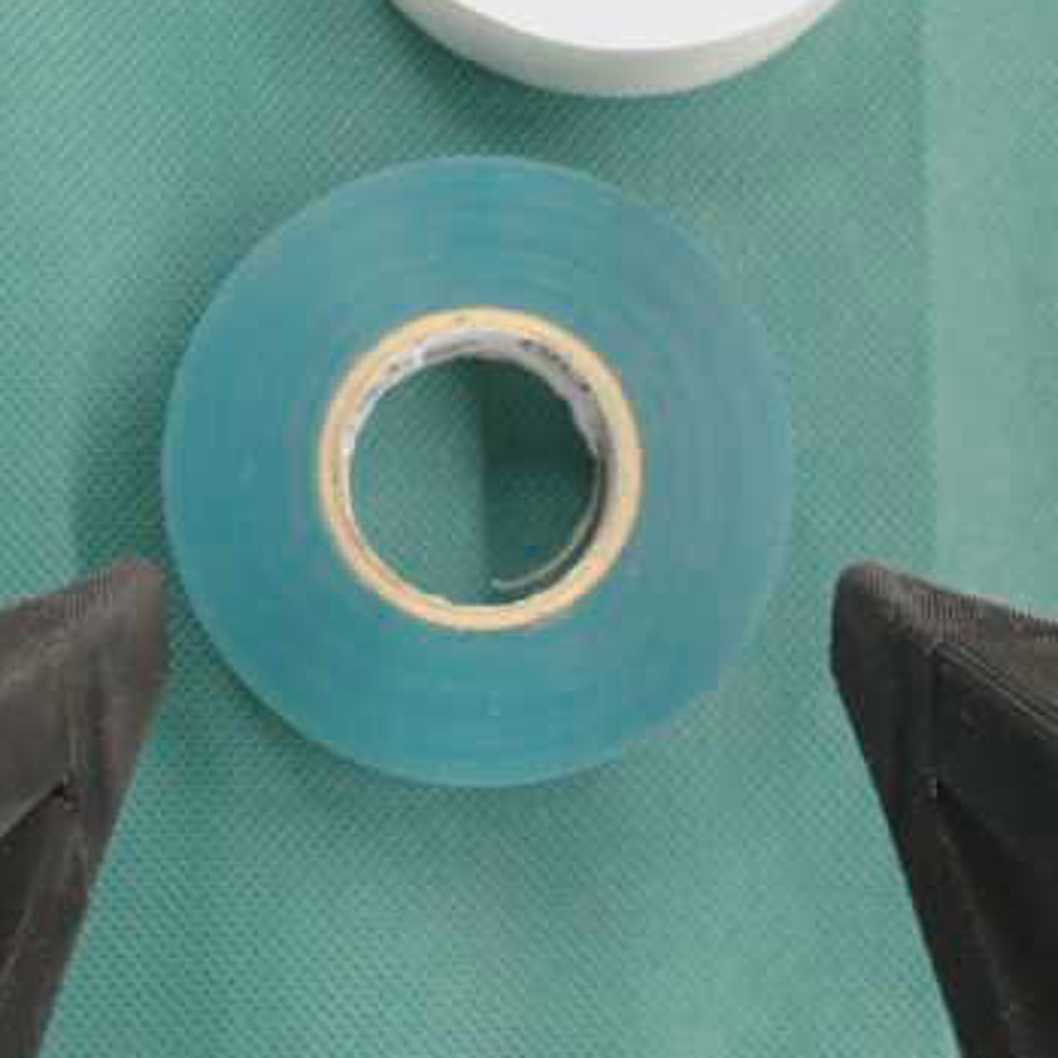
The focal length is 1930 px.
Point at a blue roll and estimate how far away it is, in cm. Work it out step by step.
Pixel: (431, 265)
Edge pixels: (165, 472), (789, 472)
Apparent span = 789 - 165 = 624 px
Real span: about 7.1 cm
Depth = focal length * real span / apparent span = 1930 * 7.1 / 624 = 22.0 cm
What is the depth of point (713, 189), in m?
0.240
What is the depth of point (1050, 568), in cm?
23.8
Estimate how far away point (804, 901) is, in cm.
23.3
